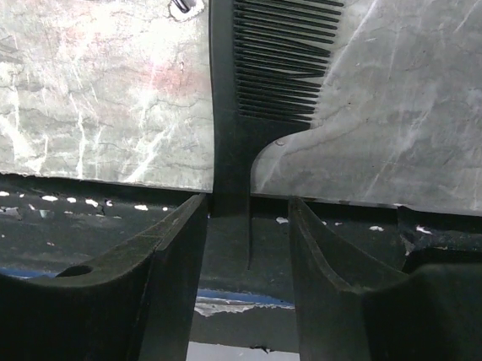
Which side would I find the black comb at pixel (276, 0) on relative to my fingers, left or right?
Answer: right
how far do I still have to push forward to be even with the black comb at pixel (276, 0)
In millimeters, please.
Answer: 16
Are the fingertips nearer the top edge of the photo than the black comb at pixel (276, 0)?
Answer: no
